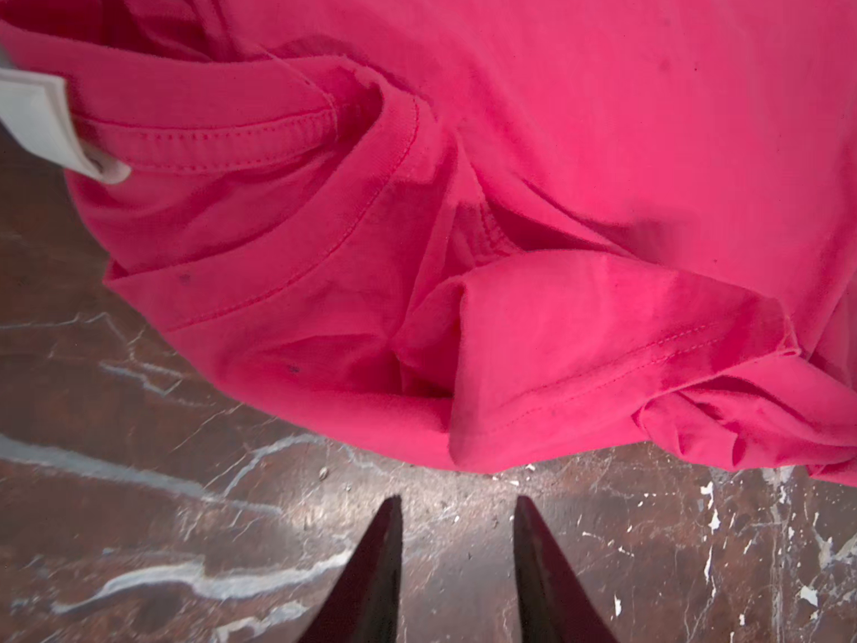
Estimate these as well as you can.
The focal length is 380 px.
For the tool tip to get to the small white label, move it 10.3 centimetres left, 8.9 centimetres up and 4.2 centimetres forward.
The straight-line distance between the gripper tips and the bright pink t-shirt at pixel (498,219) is 11.5 centimetres.
